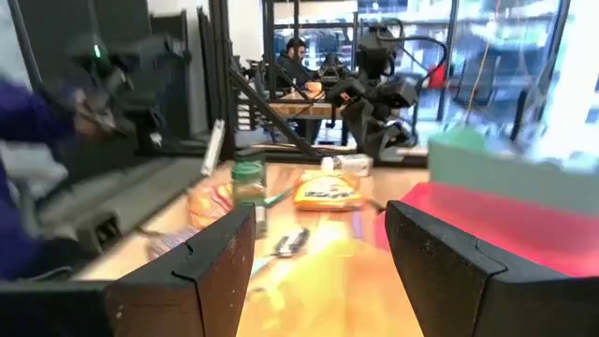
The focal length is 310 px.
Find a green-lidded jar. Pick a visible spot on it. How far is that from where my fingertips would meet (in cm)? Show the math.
Where the fingertips would meet: at (328, 218), depth: about 10.9 cm
Green-lidded jar: at (246, 171), depth: about 42.2 cm
Forward = object depth - fingertip depth = 42.2 - 10.9 = 31.3 cm
Right of the fingertips: about -8.2 cm
Down from the fingertips: about -1.1 cm
Straight-line distance = sqrt(forward^2 + right^2 + down^2) = sqrt(31.3^2 + (-8.2)^2 + (-1.1)^2) = 32.4 cm
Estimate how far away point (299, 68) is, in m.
2.675
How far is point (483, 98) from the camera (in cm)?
389.6
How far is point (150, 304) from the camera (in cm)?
4.4
